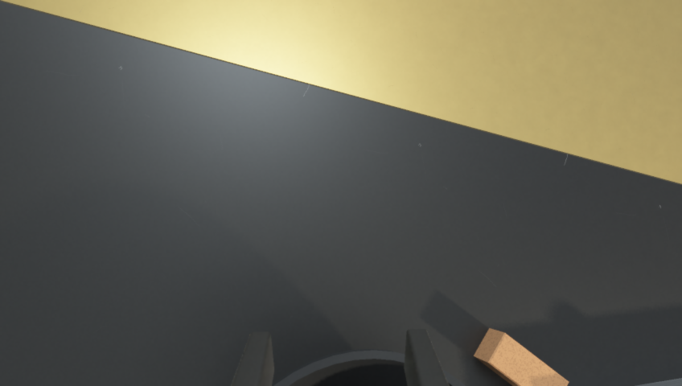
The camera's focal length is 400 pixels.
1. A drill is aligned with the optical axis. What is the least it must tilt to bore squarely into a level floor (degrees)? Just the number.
15
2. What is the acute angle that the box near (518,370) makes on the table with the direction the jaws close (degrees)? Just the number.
37
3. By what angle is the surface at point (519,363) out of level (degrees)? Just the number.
0
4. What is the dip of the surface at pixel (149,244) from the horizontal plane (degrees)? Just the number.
0
